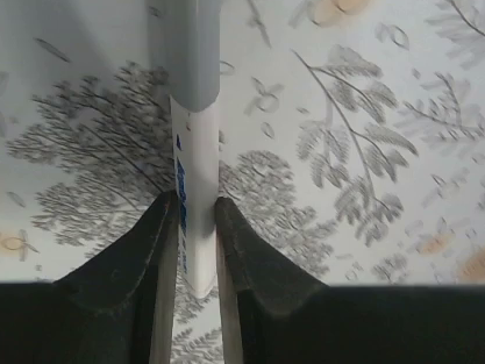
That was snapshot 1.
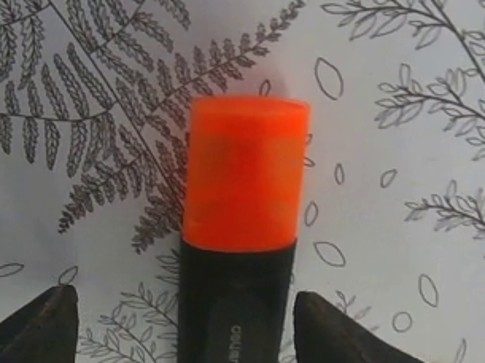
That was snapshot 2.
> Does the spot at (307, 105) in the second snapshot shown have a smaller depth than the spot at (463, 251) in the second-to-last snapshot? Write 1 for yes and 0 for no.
1
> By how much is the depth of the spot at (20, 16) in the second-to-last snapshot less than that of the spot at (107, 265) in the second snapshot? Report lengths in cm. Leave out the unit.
5.9
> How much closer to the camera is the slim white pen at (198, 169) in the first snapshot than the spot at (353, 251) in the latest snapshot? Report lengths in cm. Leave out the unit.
3.2
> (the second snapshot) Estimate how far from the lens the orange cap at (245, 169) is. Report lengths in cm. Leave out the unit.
13.6
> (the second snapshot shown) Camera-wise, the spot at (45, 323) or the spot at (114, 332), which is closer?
spot at (45, 323)
